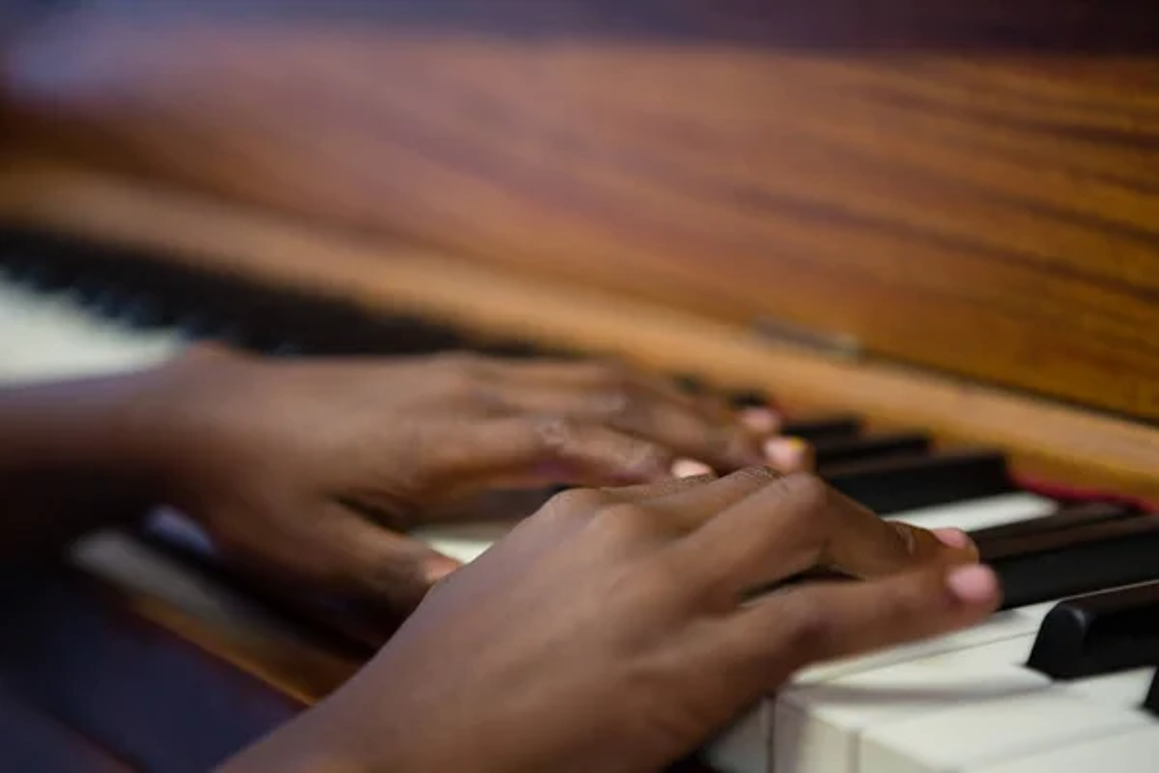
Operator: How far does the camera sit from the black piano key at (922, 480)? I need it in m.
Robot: 0.737
